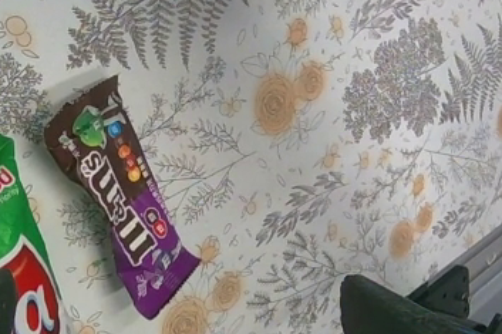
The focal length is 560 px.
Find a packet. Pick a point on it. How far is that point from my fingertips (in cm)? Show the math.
Where the fingertips would meet: at (175, 284), depth ≈ 14.9 cm
Packet: at (93, 141), depth ≈ 30.6 cm
Forward = object depth − fingertip depth = 30.6 − 14.9 = 15.7 cm
Right of the fingertips ≈ -4.7 cm
Down from the fingertips ≈ -5.9 cm
Total distance = √(forward² + right² + down²) = √(15.7² + (-4.7)² + (-5.9)²) = 17.4 cm
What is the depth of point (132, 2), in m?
0.327
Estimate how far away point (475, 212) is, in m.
0.619
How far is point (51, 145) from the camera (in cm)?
28.9
